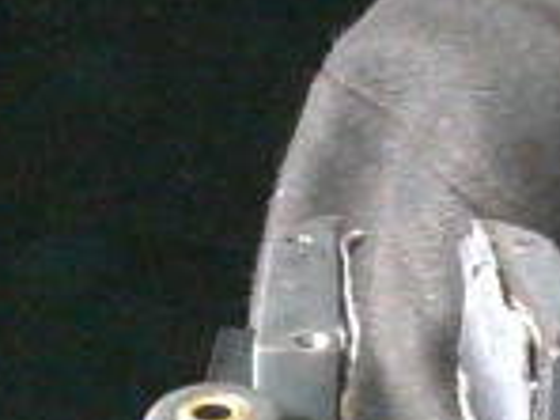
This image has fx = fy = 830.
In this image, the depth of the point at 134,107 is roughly 1.24 m.
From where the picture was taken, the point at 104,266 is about 1.28 m away.
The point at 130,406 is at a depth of 1.34 m.
